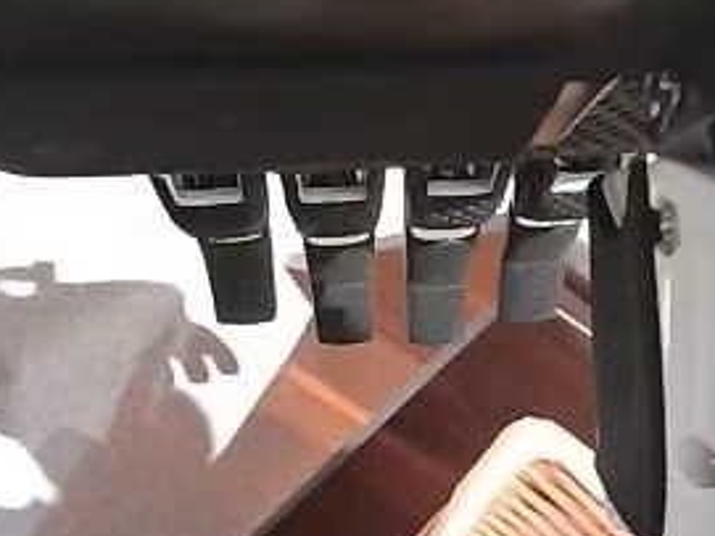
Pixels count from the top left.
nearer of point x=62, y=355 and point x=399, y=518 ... point x=399, y=518
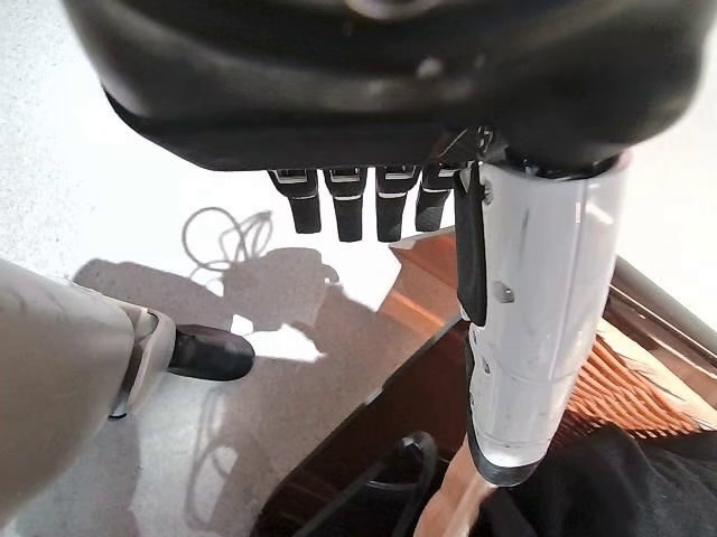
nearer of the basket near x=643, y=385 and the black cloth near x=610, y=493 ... the black cloth
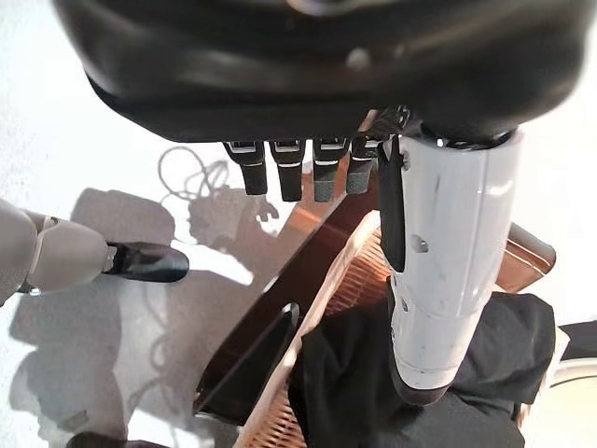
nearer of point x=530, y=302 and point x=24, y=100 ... point x=530, y=302
